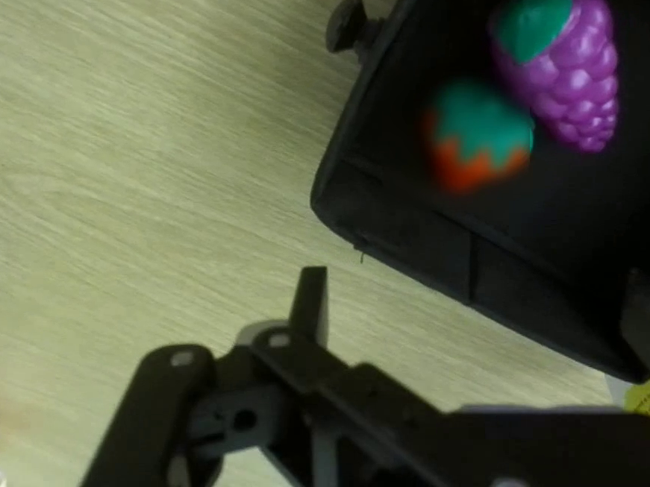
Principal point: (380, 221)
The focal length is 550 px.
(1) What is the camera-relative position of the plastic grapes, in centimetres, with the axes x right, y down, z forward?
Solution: 7.0, -4.9, 19.1
